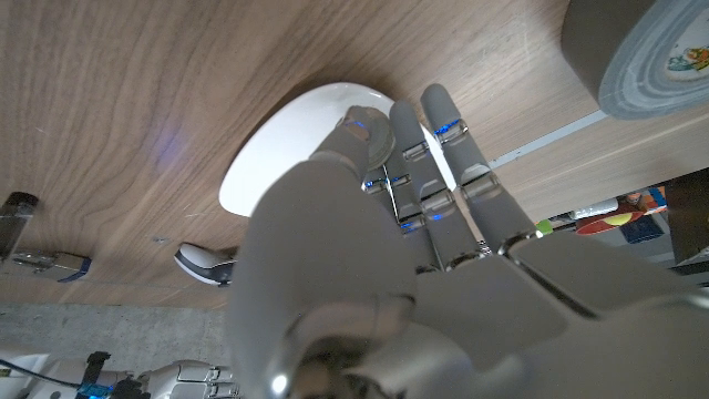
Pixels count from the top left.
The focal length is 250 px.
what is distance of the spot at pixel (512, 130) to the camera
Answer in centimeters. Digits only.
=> 24.9
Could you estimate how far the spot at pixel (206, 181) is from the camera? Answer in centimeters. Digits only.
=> 26.4
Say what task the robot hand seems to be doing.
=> Handling a white dish
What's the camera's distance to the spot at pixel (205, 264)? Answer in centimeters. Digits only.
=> 38.8
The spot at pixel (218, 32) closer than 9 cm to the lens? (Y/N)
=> N
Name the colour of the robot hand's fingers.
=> Grey
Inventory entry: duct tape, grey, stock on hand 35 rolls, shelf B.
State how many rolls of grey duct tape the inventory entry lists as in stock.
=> The entry lists 35 rolls of grey duct tape in stock.
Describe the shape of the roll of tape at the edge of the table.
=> Round, like a short cylinder
